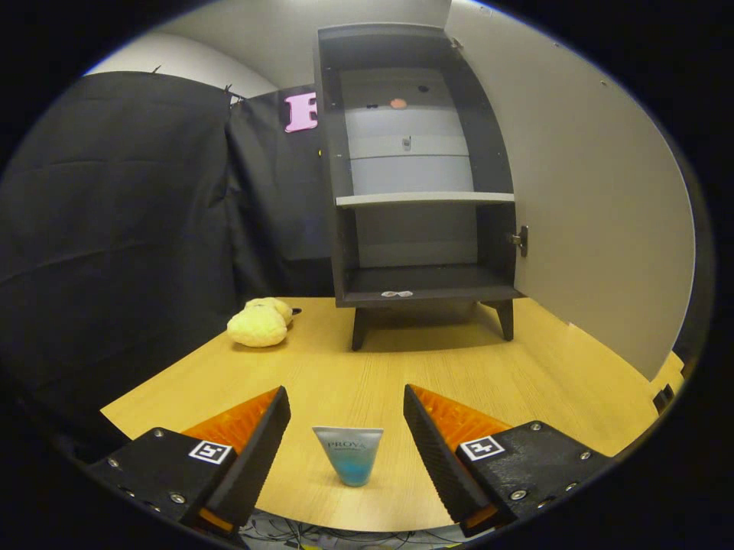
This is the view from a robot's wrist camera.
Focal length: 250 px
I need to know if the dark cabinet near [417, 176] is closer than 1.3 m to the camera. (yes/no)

Yes.

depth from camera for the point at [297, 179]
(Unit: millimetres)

955

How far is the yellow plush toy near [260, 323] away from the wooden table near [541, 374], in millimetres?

545

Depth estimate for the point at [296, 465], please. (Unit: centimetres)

19.4

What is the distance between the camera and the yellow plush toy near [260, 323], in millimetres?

478

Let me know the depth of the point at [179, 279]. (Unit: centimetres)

73.1

